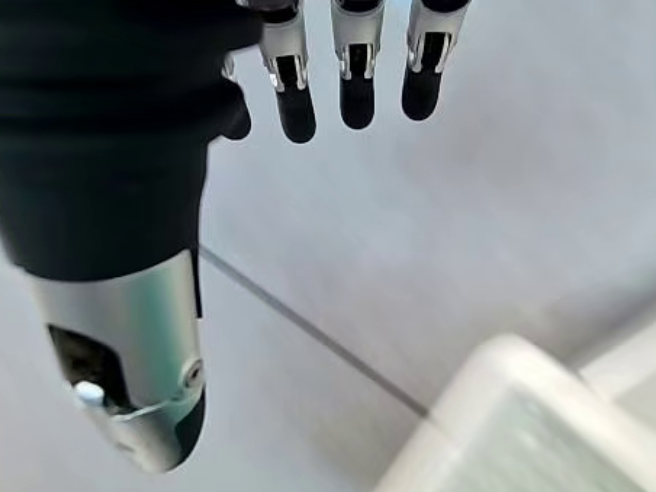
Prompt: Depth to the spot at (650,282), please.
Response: Somewhere near 0.388m.

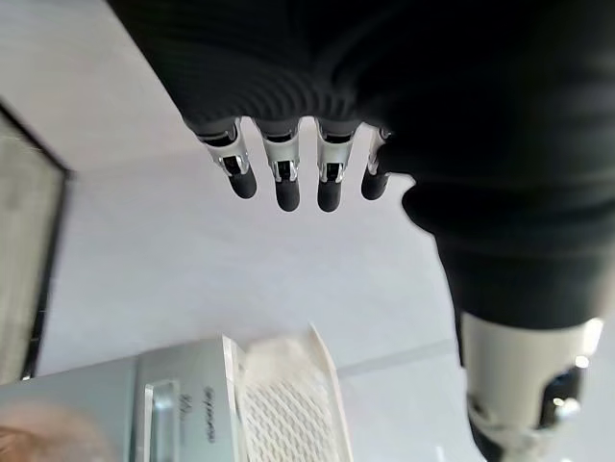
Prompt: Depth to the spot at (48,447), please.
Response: Somewhere near 0.373m.

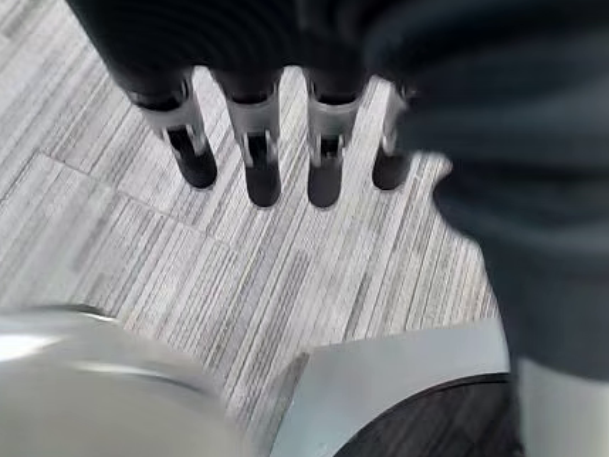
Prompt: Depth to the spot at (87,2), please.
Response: Somewhere near 0.075m.

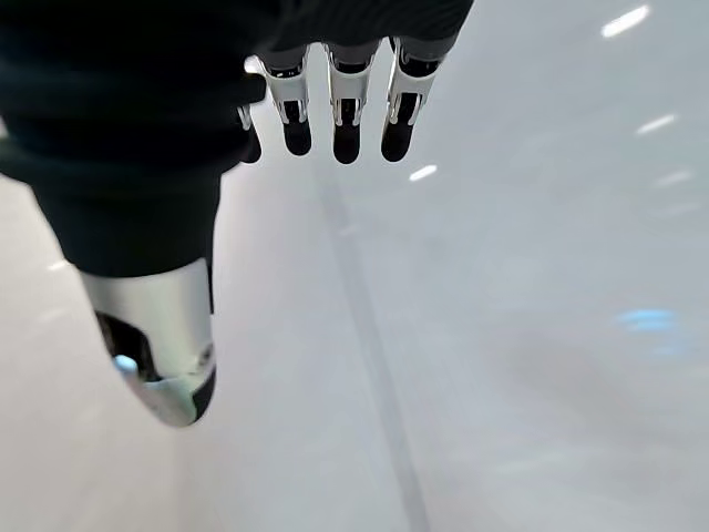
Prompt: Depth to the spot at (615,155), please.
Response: Somewhere near 0.470m.

